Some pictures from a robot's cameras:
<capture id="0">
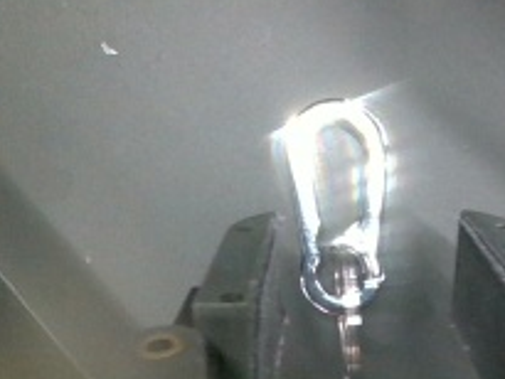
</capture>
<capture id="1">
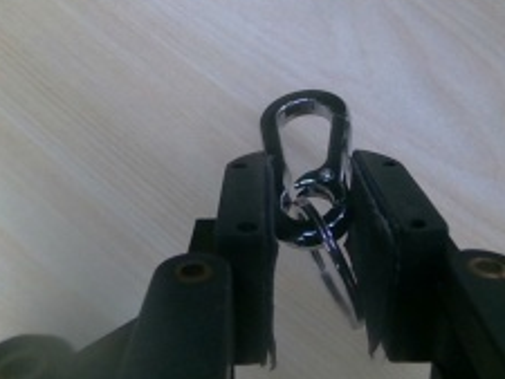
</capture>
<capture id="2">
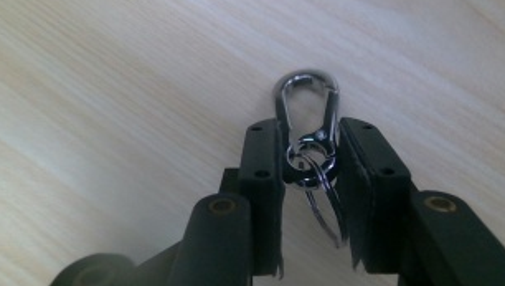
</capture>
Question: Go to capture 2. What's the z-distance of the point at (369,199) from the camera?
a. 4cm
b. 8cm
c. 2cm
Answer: b. 8cm

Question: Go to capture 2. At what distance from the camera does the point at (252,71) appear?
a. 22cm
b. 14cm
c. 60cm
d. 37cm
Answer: b. 14cm

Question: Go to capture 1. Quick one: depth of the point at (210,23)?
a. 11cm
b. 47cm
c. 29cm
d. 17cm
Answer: d. 17cm

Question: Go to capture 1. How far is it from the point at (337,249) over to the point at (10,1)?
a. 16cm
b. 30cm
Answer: a. 16cm

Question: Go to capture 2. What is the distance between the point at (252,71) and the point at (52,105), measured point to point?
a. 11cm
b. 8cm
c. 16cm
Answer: b. 8cm

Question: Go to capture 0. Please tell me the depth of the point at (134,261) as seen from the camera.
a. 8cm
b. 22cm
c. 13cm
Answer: c. 13cm

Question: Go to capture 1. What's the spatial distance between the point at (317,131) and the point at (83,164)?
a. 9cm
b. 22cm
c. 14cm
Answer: a. 9cm

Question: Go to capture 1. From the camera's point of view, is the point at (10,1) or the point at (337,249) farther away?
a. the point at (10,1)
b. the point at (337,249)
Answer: a. the point at (10,1)

